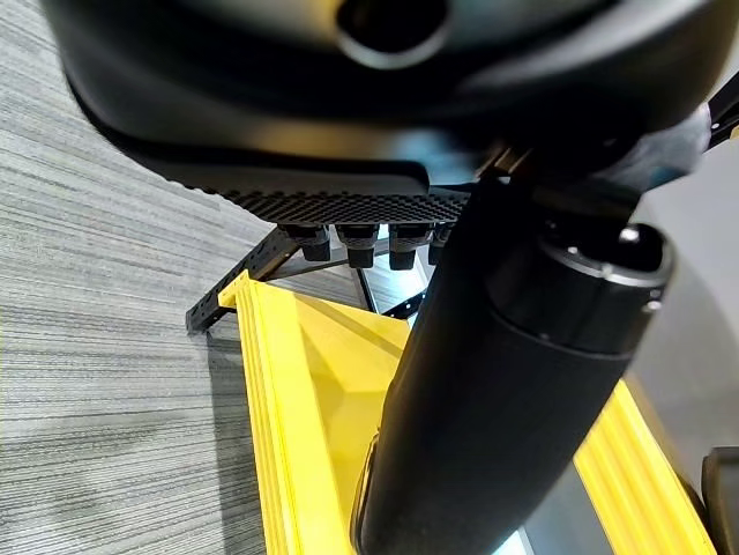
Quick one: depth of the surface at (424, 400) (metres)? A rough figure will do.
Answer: 0.08 metres.
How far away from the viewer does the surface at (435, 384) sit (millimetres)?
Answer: 77 millimetres.
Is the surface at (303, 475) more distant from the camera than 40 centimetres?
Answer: Yes.
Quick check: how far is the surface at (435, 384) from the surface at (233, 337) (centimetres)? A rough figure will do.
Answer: 73 centimetres.
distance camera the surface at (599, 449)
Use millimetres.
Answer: 275 millimetres.
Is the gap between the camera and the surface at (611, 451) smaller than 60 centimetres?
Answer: Yes.
